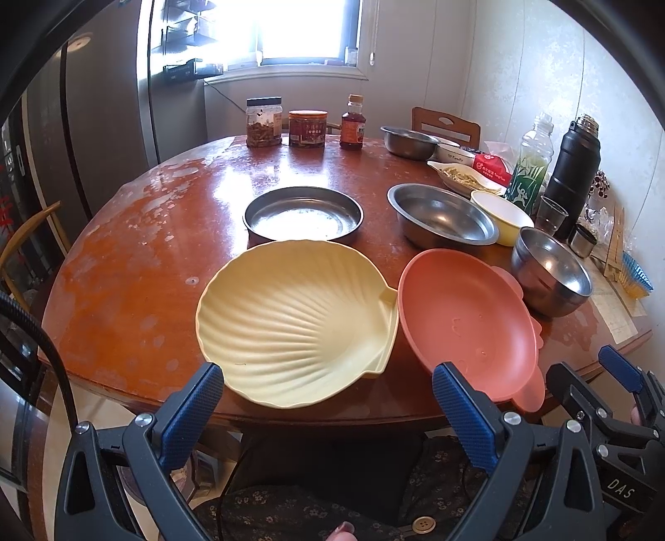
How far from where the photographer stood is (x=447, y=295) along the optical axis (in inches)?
8.63

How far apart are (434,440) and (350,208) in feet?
1.096

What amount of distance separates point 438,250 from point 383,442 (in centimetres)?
25.1

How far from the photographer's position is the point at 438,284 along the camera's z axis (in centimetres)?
22.1

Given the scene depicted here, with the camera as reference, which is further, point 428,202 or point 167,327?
point 428,202

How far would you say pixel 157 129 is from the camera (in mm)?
699

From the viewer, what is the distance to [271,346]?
17.5 cm

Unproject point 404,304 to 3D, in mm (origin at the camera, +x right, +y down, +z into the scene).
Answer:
(56, 10, 186)

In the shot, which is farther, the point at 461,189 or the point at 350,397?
the point at 461,189

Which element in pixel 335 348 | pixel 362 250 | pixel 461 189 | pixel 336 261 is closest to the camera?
pixel 335 348

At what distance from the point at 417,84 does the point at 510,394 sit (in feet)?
5.366

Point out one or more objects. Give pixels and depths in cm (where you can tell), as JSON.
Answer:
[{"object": "cream shell plate", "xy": [295, 320], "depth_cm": 19.4}, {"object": "sauce bottle", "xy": [352, 123], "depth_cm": 54.0}, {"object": "yellow bowl", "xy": [503, 217]}, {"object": "wide steel bowl", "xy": [440, 214], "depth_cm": 32.7}, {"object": "round wooden table", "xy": [124, 266], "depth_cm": 23.0}, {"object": "shallow steel pan", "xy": [303, 214], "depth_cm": 31.6}]

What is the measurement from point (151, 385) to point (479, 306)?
0.947 feet

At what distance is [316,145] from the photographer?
0.585m

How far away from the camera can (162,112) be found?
27.00 inches

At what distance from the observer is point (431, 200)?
32.8cm

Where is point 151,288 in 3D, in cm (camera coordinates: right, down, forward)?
(-17.9, -0.3, 21.1)

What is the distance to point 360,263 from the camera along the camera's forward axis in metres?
0.218
